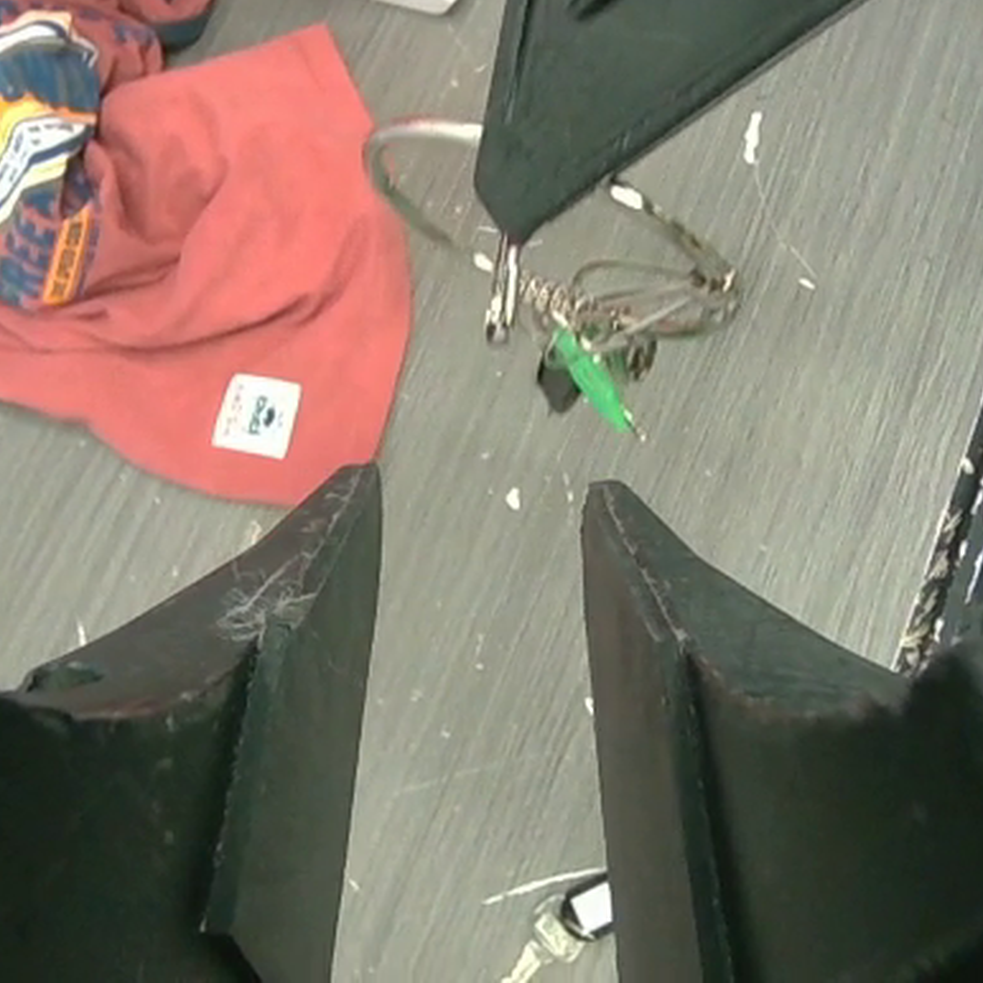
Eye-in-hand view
[request] Operator check: the black-and-white key at (574, 920) left or right of TCP?
[reply] I'm going with right.
[request] For this image, determine the depth of the black-and-white key at (574, 920). Give it in cm.
[reply] It's about 42.5 cm away.
